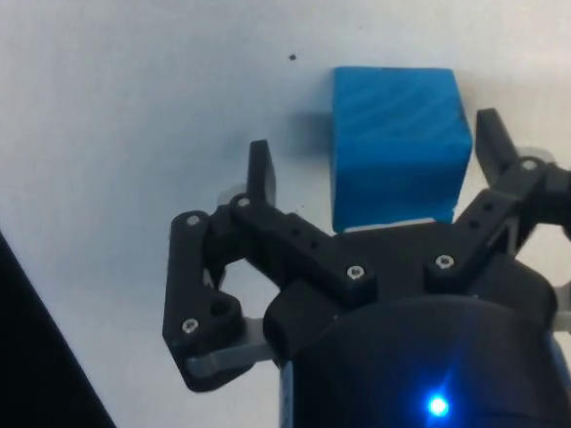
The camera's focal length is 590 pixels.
- Determine whether pixel (464, 325) is positioned at a distance of less than 70 mm from the camera.
= nope
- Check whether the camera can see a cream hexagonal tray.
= nope
- Locate the blue block with one point. Not visible? Then just say "can't see it".
= (396, 145)
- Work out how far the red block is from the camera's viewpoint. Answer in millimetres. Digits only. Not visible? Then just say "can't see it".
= can't see it
